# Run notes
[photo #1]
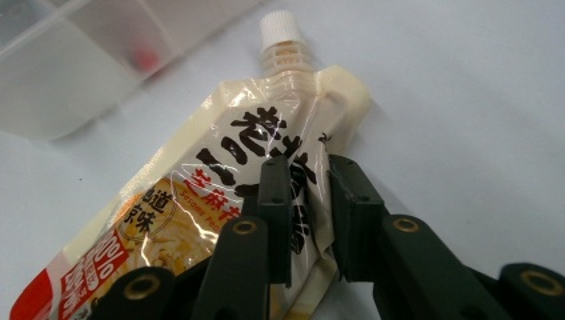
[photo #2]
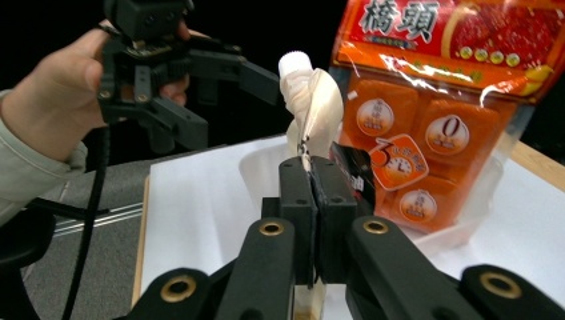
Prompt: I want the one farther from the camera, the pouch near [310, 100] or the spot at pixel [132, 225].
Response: The spot at pixel [132, 225].

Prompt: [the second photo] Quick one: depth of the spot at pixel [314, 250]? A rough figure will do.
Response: 3 inches.

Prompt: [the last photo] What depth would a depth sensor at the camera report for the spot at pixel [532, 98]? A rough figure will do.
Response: 9 inches.

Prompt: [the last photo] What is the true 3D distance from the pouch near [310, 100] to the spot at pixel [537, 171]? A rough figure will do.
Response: 18 inches.

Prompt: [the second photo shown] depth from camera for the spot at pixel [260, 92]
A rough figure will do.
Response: 10 inches.

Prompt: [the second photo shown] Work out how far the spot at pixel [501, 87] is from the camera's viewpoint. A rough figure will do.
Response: 10 inches.

